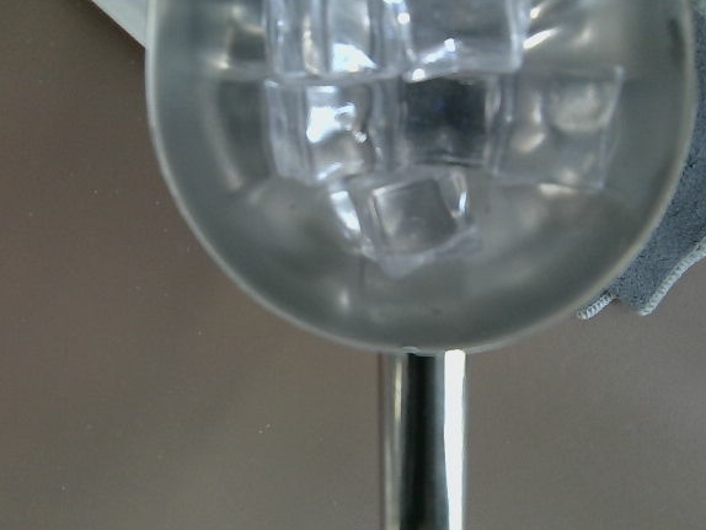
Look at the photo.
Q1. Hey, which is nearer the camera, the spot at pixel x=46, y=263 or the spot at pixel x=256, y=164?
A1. The spot at pixel x=256, y=164 is nearer.

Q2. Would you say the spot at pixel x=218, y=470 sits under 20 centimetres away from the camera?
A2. no

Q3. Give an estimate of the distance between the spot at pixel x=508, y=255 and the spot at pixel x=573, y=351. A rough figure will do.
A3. Approximately 15 centimetres.

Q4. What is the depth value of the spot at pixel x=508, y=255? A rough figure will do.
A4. Maybe 18 centimetres.

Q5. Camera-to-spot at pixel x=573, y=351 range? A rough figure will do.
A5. That's 30 centimetres.

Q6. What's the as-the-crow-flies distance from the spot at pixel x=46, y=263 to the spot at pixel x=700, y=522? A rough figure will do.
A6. Best guess: 39 centimetres.

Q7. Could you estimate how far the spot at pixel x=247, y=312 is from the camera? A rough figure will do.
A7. 29 centimetres or so.

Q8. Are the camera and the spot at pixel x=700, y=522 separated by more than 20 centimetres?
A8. yes

